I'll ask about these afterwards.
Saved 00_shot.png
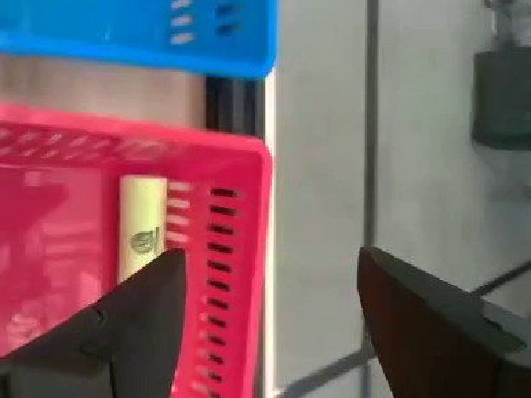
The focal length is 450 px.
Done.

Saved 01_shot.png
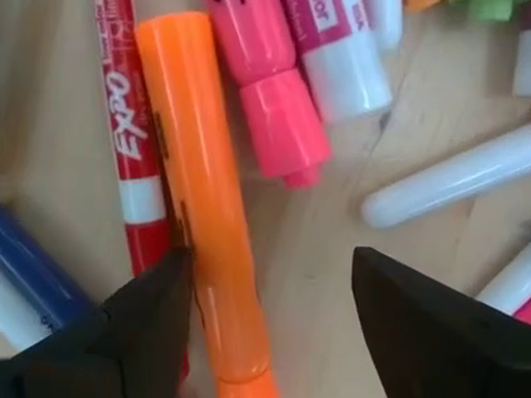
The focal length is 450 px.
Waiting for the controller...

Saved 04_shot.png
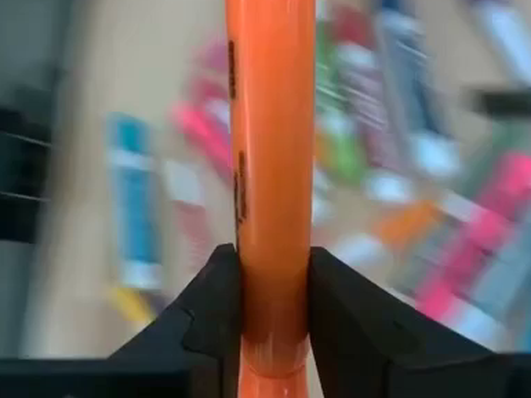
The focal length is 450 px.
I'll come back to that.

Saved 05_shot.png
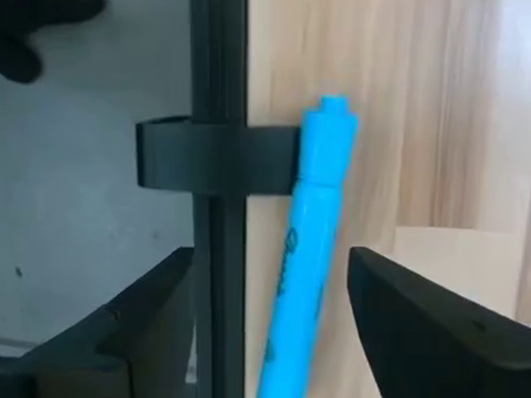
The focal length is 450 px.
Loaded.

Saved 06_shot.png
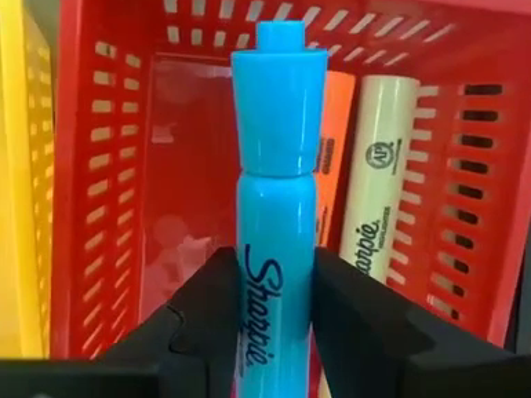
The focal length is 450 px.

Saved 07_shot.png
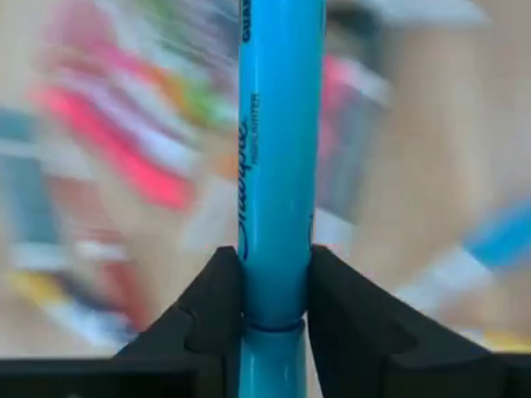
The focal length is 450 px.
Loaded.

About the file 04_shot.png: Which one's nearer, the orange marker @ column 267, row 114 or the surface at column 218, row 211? The orange marker @ column 267, row 114
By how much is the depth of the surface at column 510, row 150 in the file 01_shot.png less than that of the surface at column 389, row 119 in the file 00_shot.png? 158.5 centimetres
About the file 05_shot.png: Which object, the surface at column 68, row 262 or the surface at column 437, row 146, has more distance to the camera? The surface at column 68, row 262
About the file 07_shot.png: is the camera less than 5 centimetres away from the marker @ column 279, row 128 No
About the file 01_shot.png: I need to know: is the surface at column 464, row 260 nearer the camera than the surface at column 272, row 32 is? No
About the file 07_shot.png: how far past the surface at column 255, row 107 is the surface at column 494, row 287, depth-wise 14.5 centimetres
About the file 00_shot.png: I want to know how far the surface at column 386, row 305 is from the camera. 9.2 centimetres
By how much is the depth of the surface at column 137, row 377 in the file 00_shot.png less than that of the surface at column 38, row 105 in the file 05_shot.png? 96.4 centimetres
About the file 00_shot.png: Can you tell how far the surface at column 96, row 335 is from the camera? 6.3 centimetres
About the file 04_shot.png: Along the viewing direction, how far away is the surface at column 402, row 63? 26.1 centimetres
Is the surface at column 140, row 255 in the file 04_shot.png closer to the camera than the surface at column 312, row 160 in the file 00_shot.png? Yes
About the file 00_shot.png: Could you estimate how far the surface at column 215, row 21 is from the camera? 16.2 centimetres
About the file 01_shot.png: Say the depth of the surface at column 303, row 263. 12.8 centimetres
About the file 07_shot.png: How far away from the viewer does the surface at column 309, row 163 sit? 8.7 centimetres
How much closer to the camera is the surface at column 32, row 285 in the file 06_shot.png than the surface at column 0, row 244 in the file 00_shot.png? 5.0 centimetres
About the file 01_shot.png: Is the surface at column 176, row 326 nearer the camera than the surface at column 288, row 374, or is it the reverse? The surface at column 176, row 326
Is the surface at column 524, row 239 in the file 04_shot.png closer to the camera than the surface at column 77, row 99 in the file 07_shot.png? Yes
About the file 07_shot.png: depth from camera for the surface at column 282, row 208 8.7 centimetres
